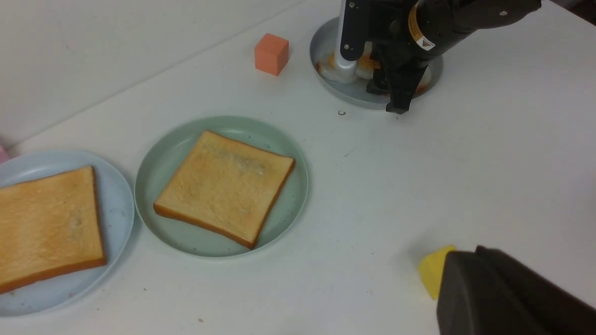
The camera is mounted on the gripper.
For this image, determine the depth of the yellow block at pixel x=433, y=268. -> 438 mm
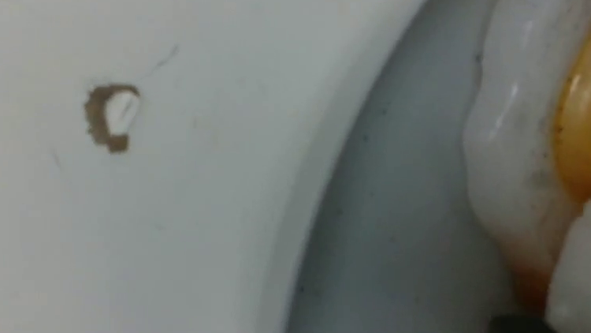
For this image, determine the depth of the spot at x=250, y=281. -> 111 mm
